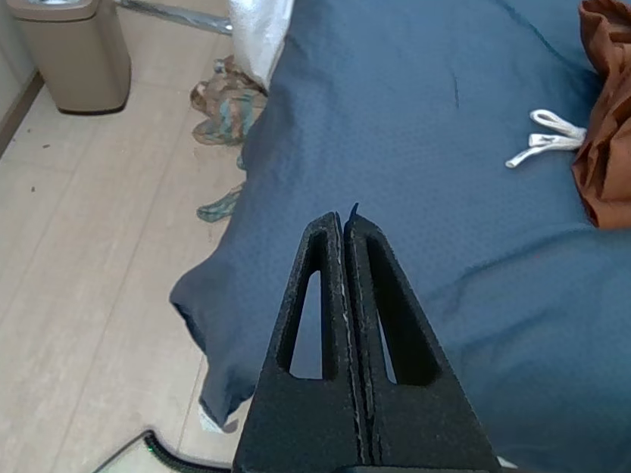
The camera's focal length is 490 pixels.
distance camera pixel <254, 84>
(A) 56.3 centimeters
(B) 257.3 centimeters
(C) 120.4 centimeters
(C)
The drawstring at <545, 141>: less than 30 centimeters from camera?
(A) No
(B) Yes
(A)
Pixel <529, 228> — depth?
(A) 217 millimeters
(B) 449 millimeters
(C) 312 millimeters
(B)
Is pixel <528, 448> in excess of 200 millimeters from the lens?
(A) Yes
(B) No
(A)
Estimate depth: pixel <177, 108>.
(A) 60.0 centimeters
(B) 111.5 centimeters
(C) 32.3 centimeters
(B)
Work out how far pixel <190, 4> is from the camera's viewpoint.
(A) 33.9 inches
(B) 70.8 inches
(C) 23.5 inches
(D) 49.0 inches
(D)
